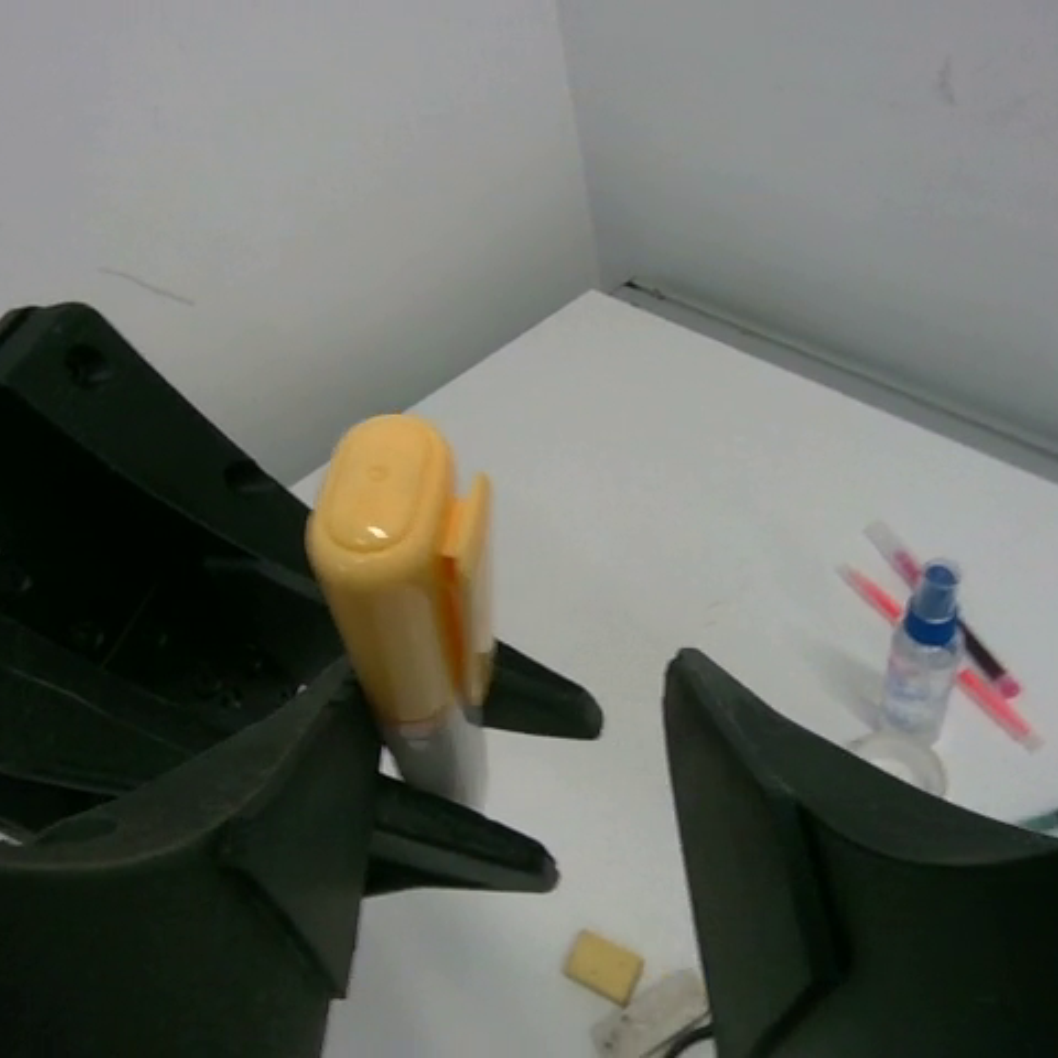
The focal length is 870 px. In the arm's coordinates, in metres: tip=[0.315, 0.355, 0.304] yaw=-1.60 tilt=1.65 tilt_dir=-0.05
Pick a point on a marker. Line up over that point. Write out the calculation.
Marker: pixel (400, 549)
Where the gripper would land: below the picture
Offset right in the picture ≈ 0.000 m
Offset up in the picture ≈ -0.029 m, after correcting for the viewing angle (in raw pixels, the point is above the landing spot)
Picture right, in the arm's axes = (cos(yaw), sin(yaw)) = (cos(-1.60), sin(-1.60)) = (-0.029, -1.000)
Picture up, in the arm's axes = (-sin(yaw), cos(yaw)) = (1.000, -0.029)
Move = offset right × picture right + offset up × picture up = 0.000 × (-0.029, -1.000) + (-0.029) × (1.000, -0.029) = (-0.029, 0.001) m
Goal = tip + move = (0.315, 0.355) + (-0.029, 0.001) = (0.286, 0.356) m
Distance to move = √((-0.029)² + 0.001²) = 0.029 m
Lined up already (within 0.02 m)? 0.029 ≥ 0.02, so no
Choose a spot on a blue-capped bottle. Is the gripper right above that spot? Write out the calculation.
Blue-capped bottle: pixel (924, 660)
Where the gripper would land: below the picture
Offset right in the picture ≈ 0.142 m
Offset up in the picture ≈ 0.156 m
Picture right, in the arm's axes = (cos(yaw), sin(yaw)) = (cos(-1.60), sin(-1.60)) = (-0.029, -1.000)
Picture up, in the arm's axes = (-sin(yaw), cos(yaw)) = (1.000, -0.029)
Move = offset right × picture right + offset up × picture up = 0.142 × (-0.029, -1.000) + 0.156 × (1.000, -0.029) = (0.152, -0.147) m
Goal = tip + move = (0.315, 0.355) + (0.152, -0.147) = (0.467, 0.208) m
Distance to move = √(0.152² + (-0.147)²) = 0.211 m
Lined up (within 0.02 m)? 0.211 ≥ 0.02, so no
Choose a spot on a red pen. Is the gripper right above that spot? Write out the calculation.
Red pen: pixel (992, 704)
Where the gripper would land: below the picture
Offset right in the picture ≈ 0.193 m
Offset up in the picture ≈ 0.177 m
Picture right, in the arm's axes = (cos(yaw), sin(yaw)) = (cos(-1.60), sin(-1.60)) = (-0.029, -1.000)
Picture up, in the arm's axes = (-sin(yaw), cos(yaw)) = (1.000, -0.029)
Move = offset right × picture right + offset up × picture up = 0.193 × (-0.029, -1.000) + 0.177 × (1.000, -0.029) = (0.171, -0.198) m
Goal = tip + move = (0.315, 0.355) + (0.171, -0.198) = (0.486, 0.157) m
Distance to move = √(0.171² + (-0.198)²) = 0.262 m
Lined up (within 0.02 m)? 0.262 ≥ 0.02, so no
